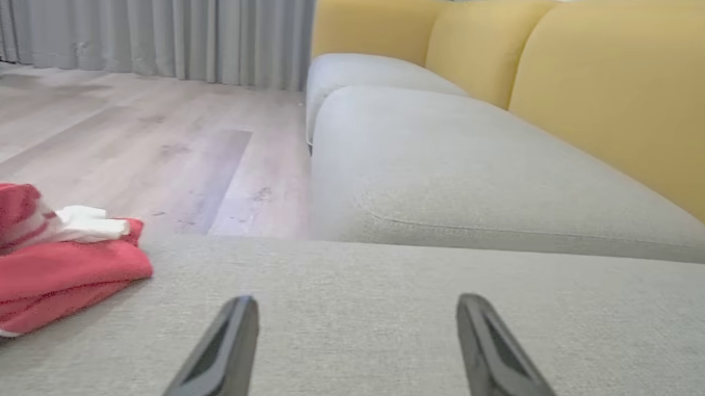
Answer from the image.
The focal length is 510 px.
Which lies at the greater depth: the grey sofa seat at (478, 176) or the spot at pixel (381, 274)? Reply in plain English. Answer: The grey sofa seat at (478, 176) sits farther back.
Which lies at the greater depth: the spot at pixel (184, 151) or the spot at pixel (370, 393)? Reply in plain English. Answer: The spot at pixel (184, 151) sits farther back.
Which lies at the greater depth: the spot at pixel (129, 22) or the spot at pixel (415, 307)? Reply in plain English. Answer: The spot at pixel (129, 22) sits farther back.
Which lies at the greater depth: the spot at pixel (497, 160) or the spot at pixel (176, 310)? Reply in plain English. Answer: The spot at pixel (497, 160) sits farther back.
